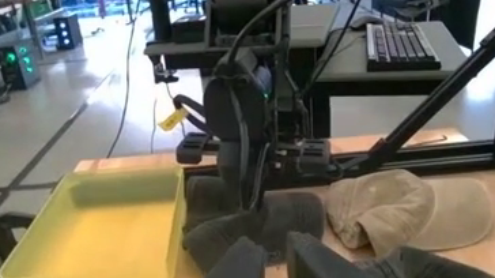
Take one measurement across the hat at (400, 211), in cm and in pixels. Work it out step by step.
Physical span ~ 20.7 cm
Edge pixels: (330, 218), (490, 203)
Span in the image = sqrt((490 - 330)**2 + (218 - 203)**2) = 161 px
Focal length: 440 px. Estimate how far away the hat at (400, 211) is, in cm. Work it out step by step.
Distance from the camera = focal length * physical span / span in the image = 440 * 20.7 / 161 = 56.6 cm
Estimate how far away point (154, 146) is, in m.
2.98
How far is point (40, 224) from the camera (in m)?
0.57
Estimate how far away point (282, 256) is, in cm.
55.0
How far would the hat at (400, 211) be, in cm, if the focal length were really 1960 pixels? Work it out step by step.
Distance from the camera = focal length * physical span / span in the image = 1960 * 20.7 / 161 = 252.0 cm
